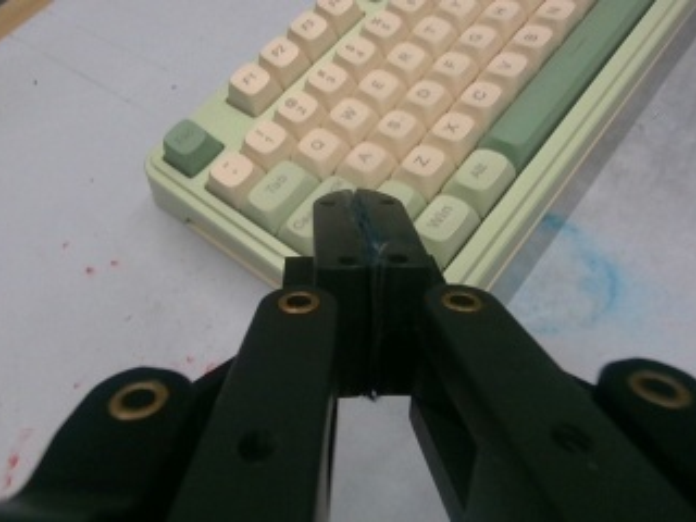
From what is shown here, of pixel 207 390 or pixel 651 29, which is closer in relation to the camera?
pixel 207 390

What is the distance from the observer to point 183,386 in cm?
6.3

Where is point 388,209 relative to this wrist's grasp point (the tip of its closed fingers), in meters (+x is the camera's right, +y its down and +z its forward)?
(0.009, -0.008, 0.006)

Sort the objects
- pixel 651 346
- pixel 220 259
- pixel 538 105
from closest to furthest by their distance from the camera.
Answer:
pixel 651 346 < pixel 538 105 < pixel 220 259

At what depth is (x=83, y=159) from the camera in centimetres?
24.7

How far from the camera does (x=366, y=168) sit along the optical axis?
171 millimetres

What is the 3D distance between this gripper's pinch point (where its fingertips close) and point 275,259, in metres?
0.064

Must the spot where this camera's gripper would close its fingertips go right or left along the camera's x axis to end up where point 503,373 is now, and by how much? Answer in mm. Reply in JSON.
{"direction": "right", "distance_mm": 20}

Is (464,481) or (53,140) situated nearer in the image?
(464,481)

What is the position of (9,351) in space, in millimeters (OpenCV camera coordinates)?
(-143, 38, 193)

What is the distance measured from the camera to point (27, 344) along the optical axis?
7.60 inches

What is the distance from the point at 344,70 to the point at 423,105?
3.7 centimetres

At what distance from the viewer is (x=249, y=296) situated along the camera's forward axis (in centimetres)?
18.8

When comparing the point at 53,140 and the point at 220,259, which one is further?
the point at 53,140

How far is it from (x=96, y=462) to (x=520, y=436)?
0.048 metres

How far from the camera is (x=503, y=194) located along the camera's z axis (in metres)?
0.169

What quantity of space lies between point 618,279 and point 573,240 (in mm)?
21

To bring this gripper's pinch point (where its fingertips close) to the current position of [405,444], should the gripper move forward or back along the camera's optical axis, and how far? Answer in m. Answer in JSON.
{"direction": "forward", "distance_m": 0.044}

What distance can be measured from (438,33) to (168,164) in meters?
0.126

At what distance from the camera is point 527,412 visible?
0.188 feet

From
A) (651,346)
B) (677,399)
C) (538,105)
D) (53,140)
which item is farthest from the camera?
(53,140)

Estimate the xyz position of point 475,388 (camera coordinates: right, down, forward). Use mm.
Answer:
(16, 17, 62)

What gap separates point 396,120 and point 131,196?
0.443 feet

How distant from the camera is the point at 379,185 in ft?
0.569

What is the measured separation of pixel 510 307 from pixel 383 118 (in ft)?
0.277

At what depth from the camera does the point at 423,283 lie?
0.290 ft

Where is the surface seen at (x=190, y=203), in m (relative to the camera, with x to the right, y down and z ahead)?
(-0.062, -0.023, 0.183)
